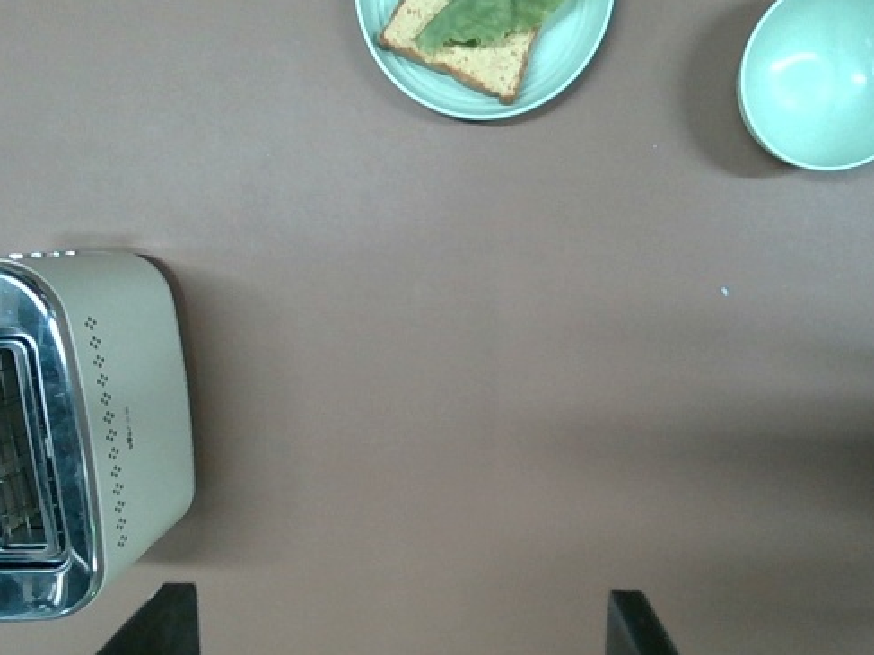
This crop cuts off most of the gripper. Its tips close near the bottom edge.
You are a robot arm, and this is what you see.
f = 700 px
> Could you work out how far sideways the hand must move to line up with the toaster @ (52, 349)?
24.0 cm left.
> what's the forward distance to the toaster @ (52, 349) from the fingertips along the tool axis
About 27.8 cm, forward only.
